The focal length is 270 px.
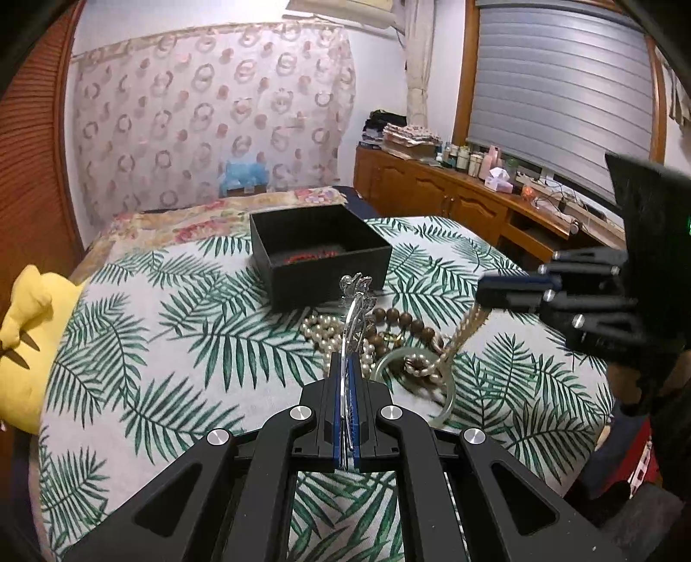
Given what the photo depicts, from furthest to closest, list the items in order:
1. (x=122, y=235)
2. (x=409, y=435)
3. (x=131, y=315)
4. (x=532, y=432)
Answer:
(x=122, y=235)
(x=131, y=315)
(x=532, y=432)
(x=409, y=435)

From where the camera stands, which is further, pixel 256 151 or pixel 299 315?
pixel 256 151

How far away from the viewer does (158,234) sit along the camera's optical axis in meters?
0.985

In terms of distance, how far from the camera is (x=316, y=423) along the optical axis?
0.255 feet

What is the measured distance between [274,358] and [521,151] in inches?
74.96

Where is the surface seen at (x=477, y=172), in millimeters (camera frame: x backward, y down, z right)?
(-1464, -799, 869)

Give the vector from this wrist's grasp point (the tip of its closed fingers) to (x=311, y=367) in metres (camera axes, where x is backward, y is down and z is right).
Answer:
(-0.083, 0.026, -0.028)

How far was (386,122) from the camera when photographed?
5.936 feet

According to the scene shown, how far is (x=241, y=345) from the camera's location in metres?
0.221

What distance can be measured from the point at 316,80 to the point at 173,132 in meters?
1.166

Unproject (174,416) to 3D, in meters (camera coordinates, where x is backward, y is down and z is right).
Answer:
(-0.156, 0.093, -0.130)

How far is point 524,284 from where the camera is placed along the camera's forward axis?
141mm

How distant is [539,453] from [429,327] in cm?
16.6

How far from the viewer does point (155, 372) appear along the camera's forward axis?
0.593 ft

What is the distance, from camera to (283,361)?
21.5 cm

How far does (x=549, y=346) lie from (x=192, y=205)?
7.369ft

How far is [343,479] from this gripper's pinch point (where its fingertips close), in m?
0.087

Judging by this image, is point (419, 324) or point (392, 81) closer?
point (419, 324)

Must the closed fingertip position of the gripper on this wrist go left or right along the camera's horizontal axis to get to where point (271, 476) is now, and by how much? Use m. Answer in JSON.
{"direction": "left", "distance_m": 0.018}

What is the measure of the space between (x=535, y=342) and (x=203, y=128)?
2182 millimetres

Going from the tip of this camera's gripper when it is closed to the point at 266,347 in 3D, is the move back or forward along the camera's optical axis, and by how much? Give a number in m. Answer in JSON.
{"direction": "forward", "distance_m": 0.094}

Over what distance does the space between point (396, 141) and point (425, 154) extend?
226 millimetres

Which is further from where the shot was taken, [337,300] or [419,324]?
[337,300]

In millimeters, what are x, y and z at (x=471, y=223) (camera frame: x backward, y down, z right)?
(-1325, -392, 703)

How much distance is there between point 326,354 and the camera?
0.733 feet

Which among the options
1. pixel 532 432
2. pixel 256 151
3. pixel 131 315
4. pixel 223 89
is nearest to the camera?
pixel 532 432

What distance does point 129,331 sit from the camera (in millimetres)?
207
